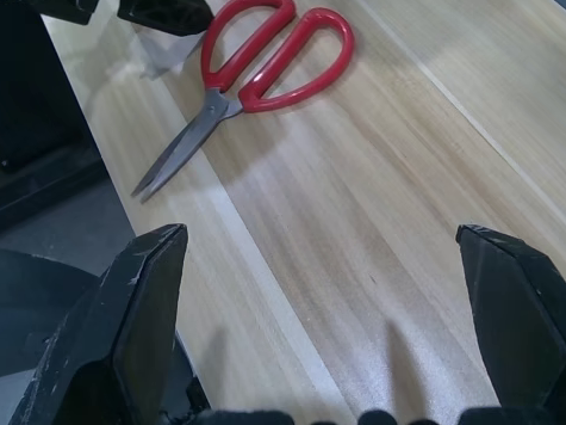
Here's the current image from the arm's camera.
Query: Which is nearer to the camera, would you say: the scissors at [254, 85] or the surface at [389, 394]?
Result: The surface at [389, 394] is closer to the camera.
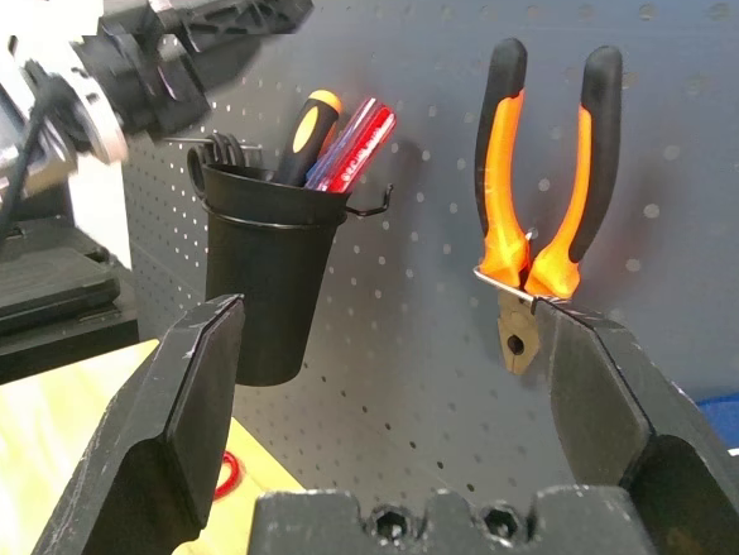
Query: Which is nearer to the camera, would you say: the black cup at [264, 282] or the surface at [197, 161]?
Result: The black cup at [264, 282] is closer to the camera.
